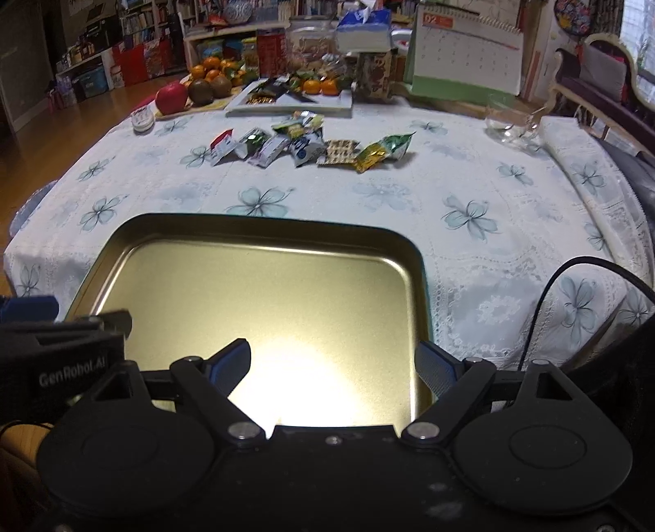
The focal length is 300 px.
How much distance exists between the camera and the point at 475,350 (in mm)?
224

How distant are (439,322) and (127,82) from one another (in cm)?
340.6

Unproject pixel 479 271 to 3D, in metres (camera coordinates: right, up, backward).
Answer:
(0.145, -0.003, -0.285)

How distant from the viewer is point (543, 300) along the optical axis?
0.789 feet

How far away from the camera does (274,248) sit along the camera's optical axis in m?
0.288

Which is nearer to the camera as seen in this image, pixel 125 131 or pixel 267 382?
pixel 267 382

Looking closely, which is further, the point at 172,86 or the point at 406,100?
the point at 406,100

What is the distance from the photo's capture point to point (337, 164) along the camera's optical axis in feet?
1.315

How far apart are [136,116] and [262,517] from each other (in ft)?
2.492

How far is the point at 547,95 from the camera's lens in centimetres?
175.8

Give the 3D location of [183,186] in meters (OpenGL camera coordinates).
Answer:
(-0.208, 0.112, -0.370)

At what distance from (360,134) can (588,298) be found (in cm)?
41.4

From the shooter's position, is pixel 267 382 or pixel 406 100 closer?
pixel 267 382

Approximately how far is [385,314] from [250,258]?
0.135 metres

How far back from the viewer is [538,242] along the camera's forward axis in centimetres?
28.9

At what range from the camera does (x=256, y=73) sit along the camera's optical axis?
65.5 centimetres

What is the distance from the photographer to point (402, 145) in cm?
39.4
